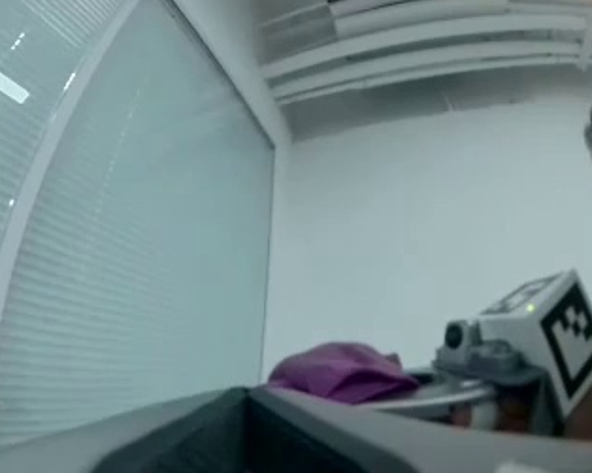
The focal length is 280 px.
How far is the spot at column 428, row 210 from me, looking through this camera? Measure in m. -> 1.530 m
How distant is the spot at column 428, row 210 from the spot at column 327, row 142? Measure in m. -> 0.809 m
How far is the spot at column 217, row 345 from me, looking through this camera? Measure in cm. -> 98.7 cm
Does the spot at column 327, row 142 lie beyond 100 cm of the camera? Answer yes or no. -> yes
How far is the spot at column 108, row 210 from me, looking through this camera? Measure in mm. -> 599 mm
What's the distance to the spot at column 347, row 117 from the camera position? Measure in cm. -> 200.9 cm
